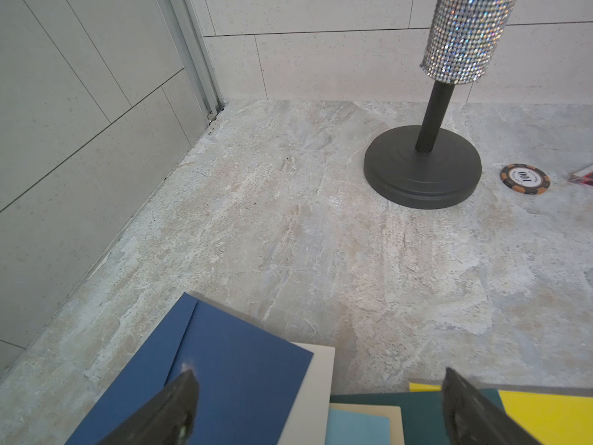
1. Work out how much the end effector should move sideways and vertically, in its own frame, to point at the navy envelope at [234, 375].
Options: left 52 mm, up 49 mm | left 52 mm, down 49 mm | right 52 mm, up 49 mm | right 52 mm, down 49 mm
left 52 mm, down 49 mm
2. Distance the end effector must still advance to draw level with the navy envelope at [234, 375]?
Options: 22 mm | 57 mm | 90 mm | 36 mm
36 mm
